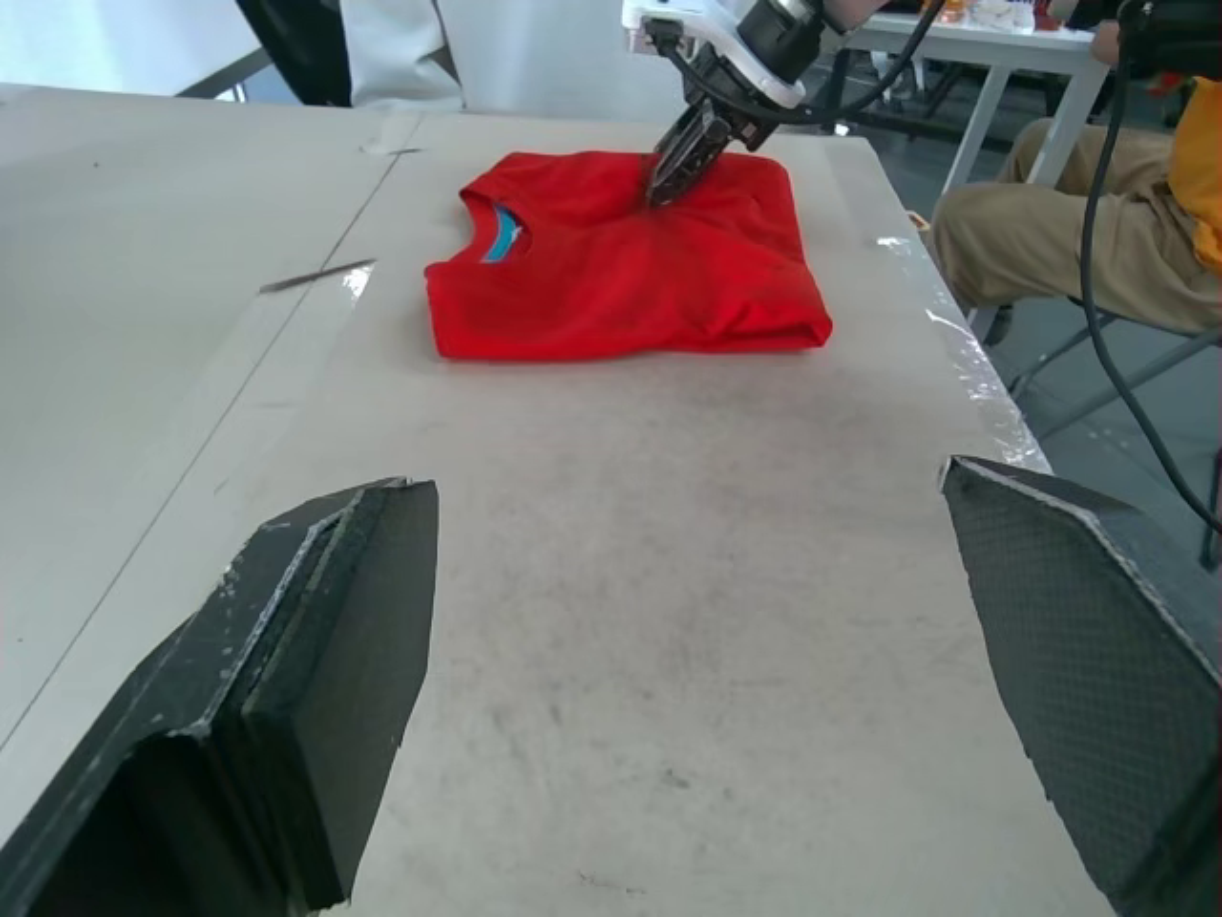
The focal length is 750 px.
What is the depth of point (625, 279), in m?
0.373
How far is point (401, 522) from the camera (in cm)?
8.3
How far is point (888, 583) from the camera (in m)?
0.255
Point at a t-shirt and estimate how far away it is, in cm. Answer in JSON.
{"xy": [631, 258], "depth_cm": 39.0}
